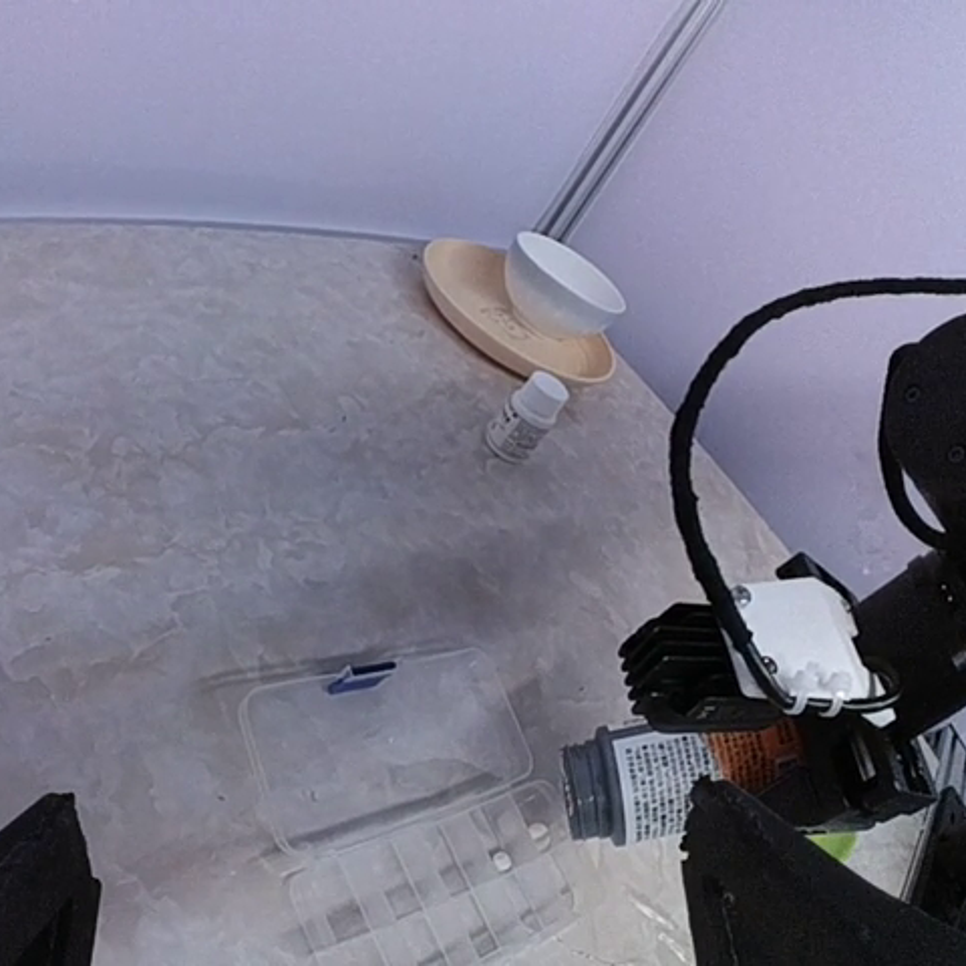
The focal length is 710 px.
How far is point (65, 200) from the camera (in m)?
0.467
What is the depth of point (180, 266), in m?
0.468
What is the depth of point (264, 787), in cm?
25.4
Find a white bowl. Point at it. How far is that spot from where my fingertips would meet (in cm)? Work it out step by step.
Where the fingertips would meet: pixel (387, 835), depth ≈ 9.4 cm
White bowl: pixel (562, 296), depth ≈ 57.9 cm
Forward = object depth − fingertip depth = 57.9 − 9.4 = 48.5 cm
Right of the fingertips ≈ 15.5 cm
Down from the fingertips ≈ -21.0 cm
Total distance = √(forward² + right² + down²) = √(48.5² + 15.5² + (-21.0)²) = 55.1 cm
